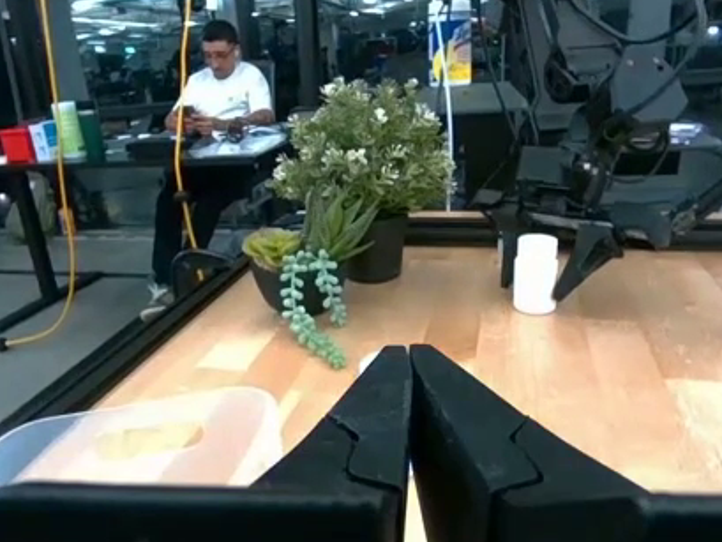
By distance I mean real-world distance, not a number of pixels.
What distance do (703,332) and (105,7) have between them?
152.70 inches

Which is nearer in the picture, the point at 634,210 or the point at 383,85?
the point at 634,210

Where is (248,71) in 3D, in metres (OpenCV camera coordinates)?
(-0.574, -1.009, 2.871)

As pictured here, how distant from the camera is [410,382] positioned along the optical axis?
0.087 meters

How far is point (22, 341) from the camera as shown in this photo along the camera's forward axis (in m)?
2.485

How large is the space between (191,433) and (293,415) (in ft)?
0.416

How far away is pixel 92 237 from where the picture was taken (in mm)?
3880

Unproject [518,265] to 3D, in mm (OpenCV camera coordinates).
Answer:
(152, -5, 563)

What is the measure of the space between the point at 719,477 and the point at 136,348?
1.469ft

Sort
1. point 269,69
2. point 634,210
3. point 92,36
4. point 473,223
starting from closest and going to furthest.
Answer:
1. point 634,210
2. point 473,223
3. point 269,69
4. point 92,36

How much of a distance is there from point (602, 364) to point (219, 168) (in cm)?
201.6

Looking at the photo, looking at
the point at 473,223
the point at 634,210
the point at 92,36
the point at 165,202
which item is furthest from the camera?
the point at 92,36

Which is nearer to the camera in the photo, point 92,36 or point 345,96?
point 345,96

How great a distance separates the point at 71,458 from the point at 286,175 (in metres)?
0.383

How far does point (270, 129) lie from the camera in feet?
8.172

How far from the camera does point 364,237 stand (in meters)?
0.615

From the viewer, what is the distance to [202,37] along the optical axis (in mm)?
2837

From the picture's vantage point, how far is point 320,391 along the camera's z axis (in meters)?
0.450

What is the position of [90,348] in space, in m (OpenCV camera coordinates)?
(-1.158, 0.333, 2.393)

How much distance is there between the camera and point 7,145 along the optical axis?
222.2 centimetres

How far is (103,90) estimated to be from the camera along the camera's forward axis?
3576 mm

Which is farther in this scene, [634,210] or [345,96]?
[345,96]

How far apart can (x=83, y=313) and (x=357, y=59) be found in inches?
82.94
